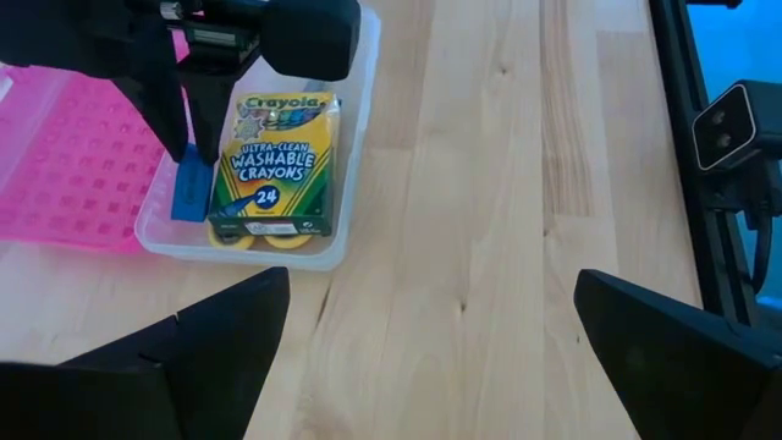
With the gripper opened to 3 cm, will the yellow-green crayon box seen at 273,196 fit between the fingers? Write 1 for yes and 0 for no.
0
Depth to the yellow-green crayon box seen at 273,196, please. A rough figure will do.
24 cm
